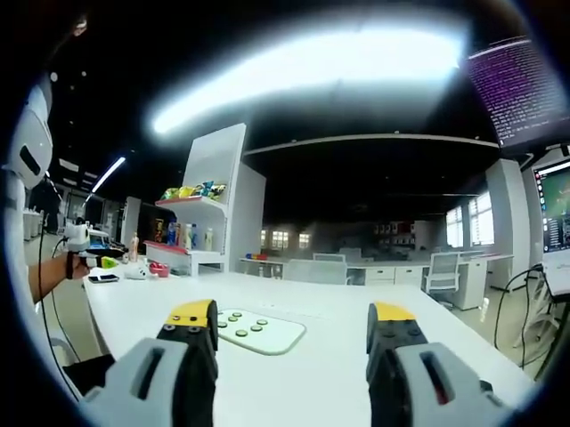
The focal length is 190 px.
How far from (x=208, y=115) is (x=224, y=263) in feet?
7.943

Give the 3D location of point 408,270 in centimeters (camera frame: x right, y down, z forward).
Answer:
(146.8, 73.1, 203.9)

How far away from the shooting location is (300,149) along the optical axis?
11.649ft

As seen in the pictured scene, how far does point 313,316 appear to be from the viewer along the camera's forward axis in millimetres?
580

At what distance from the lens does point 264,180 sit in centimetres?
441.6

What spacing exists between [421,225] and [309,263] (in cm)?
378.3

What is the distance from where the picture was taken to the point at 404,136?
2.269m

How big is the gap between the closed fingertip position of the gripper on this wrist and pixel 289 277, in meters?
1.278

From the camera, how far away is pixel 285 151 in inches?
144.63

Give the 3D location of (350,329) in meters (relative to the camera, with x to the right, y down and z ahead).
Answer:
(0.161, 0.335, 0.456)

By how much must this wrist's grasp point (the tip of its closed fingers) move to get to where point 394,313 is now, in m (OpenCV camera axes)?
(0.043, -0.002, -0.047)

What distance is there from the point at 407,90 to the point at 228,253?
2.770 meters

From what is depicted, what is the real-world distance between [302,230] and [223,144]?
3222mm

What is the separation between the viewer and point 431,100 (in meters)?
1.705

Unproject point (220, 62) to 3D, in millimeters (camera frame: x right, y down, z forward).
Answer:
(-790, -1613, 1387)

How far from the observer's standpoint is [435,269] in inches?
72.59

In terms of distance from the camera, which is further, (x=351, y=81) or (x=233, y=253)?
(x=233, y=253)

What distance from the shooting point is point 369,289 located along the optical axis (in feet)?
3.202

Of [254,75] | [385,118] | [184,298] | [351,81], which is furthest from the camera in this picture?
[385,118]

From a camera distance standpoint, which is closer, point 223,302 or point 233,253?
point 223,302

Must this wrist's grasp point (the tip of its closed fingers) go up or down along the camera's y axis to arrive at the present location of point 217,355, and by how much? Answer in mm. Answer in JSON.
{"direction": "down", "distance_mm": 234}

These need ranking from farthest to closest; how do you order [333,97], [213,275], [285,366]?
1. [333,97]
2. [213,275]
3. [285,366]

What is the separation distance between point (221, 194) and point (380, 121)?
2444 millimetres

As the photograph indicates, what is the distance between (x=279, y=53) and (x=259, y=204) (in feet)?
10.642

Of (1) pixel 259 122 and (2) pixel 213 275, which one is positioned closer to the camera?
(2) pixel 213 275

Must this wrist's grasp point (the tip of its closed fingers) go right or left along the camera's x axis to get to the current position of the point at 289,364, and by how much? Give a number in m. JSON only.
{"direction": "left", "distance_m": 0.023}

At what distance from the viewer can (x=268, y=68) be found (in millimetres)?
1381
